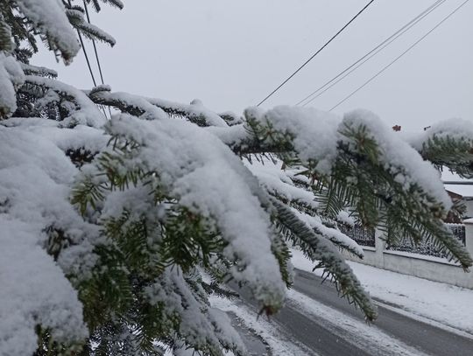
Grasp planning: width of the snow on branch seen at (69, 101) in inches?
roughly 4.6 inches
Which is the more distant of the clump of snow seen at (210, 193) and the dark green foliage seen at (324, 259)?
It's the dark green foliage.
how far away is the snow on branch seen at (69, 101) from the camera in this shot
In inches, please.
About 74.7 inches from the camera.
